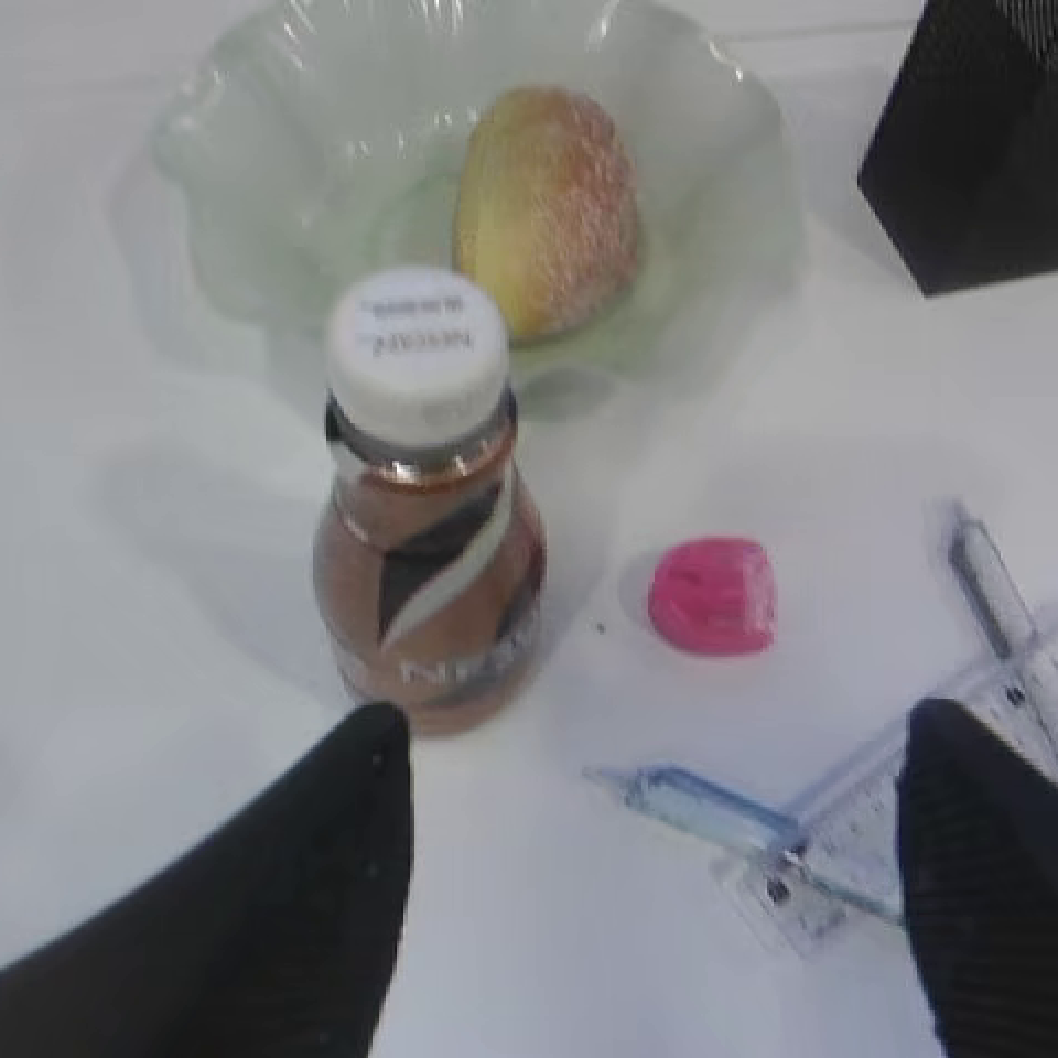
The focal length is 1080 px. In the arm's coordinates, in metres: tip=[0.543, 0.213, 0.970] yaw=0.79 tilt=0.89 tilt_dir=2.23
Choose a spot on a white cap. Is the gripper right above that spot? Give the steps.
White cap: at (419, 340)
Spot straight below the gripper: (526, 976)
Gap right in the image ≈ -0.035 m
Gap up in the image ≈ 0.085 m
Image right, in the arm's axes = (cos(yaw), sin(yaw)) = (cos(0.79), sin(0.79)) = (0.704, 0.710)
Image up, in the arm's axes = (-sin(yaw), cos(yaw)) = (-0.710, 0.704)
Move = gap right × image right + gap up × image up = -0.035 × (0.704, 0.710) + 0.085 × (-0.710, 0.704) = (-0.085, 0.035) m
Goal = tip + move = (0.543, 0.213) + (-0.085, 0.035) = (0.458, 0.248) m
Distance to move = √((-0.085)² + 0.035²) = 0.092 m
Lined up (within 0.02 m)? 0.092 ≥ 0.02, so no
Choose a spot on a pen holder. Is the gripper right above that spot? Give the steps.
Pen holder: at (1026, 111)
Spot straight below the gripper: (526, 976)
Gap right in the image ≈ 0.144 m
Gap up in the image ≈ 0.260 m
Image right, in the arm's axes = (cos(yaw), sin(yaw)) = (cos(0.79), sin(0.79)) = (0.704, 0.710)
Image up, in the arm's axes = (-sin(yaw), cos(yaw)) = (-0.710, 0.704)
Move = gap right × image right + gap up × image up = 0.144 × (0.704, 0.710) + 0.260 × (-0.710, 0.704) = (-0.083, 0.285) m
Goal = tip + move = (0.543, 0.213) + (-0.083, 0.285) = (0.460, 0.498) m
Distance to move = √((-0.083)² + 0.285²) = 0.297 m
Lined up (within 0.02 m)? 0.297 ≥ 0.02, so no
